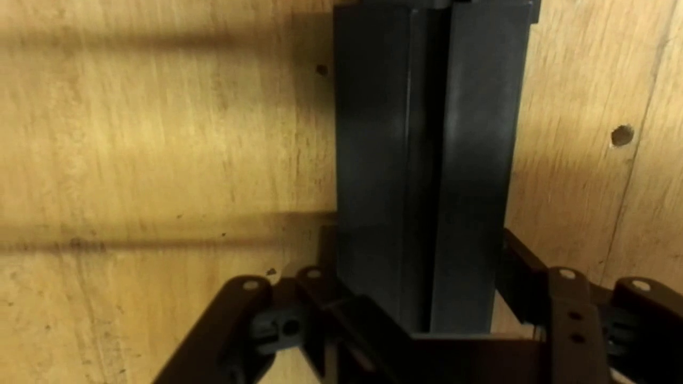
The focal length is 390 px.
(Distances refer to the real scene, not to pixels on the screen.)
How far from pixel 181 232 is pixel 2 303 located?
0.297ft

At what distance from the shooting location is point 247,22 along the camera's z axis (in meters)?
0.149

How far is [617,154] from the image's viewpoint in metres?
0.174

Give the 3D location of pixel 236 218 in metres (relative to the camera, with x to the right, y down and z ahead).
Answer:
(-0.047, 0.011, 0.173)

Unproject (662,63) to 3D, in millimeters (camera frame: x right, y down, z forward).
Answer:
(133, -54, 163)

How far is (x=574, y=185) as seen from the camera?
178mm

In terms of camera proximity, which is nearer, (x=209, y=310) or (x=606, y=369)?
(x=606, y=369)

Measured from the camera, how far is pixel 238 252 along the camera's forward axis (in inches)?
7.02

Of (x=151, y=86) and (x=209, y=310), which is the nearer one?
(x=209, y=310)

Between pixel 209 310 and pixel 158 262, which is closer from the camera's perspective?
pixel 209 310

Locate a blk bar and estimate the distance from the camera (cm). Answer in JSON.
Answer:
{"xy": [371, 149], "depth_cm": 13.9}

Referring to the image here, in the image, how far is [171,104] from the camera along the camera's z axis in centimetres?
15.6

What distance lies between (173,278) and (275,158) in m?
0.075

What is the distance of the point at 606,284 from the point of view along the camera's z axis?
195 mm

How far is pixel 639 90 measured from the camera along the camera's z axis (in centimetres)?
16.6

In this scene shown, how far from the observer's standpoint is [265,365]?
0.378 feet

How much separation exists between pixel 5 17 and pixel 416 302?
0.192 m

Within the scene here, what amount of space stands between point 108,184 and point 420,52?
137 millimetres
